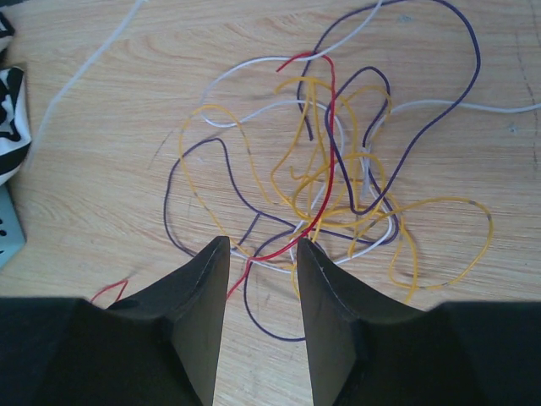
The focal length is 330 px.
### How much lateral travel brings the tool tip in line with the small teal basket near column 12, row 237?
28.3 centimeters left

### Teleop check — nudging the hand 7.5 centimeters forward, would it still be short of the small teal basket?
Yes

